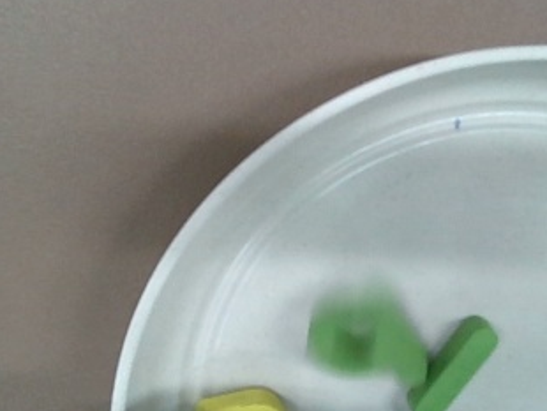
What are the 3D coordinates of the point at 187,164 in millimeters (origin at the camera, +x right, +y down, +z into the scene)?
(-21, -10, 174)

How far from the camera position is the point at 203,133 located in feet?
0.566

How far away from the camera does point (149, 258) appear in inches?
7.12

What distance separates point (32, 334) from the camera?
0.609 ft

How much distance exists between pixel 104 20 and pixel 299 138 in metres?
0.056

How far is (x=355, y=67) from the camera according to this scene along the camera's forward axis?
0.554 feet

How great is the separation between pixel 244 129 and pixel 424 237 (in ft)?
0.176

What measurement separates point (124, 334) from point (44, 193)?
1.67 inches

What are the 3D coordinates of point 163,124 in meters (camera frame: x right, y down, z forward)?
(-0.027, -0.020, 0.172)

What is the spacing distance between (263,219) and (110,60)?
0.052m

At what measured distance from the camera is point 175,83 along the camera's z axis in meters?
0.169

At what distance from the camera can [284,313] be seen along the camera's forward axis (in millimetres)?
179

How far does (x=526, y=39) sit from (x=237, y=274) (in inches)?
3.69

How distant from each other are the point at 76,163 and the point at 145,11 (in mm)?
41

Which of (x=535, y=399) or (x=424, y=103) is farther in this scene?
(x=535, y=399)

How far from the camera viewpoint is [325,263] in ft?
0.577

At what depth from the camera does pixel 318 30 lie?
6.56 inches

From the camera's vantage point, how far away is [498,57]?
0.142 meters

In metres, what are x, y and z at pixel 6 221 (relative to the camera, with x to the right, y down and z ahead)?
(-0.066, 0.004, 0.177)
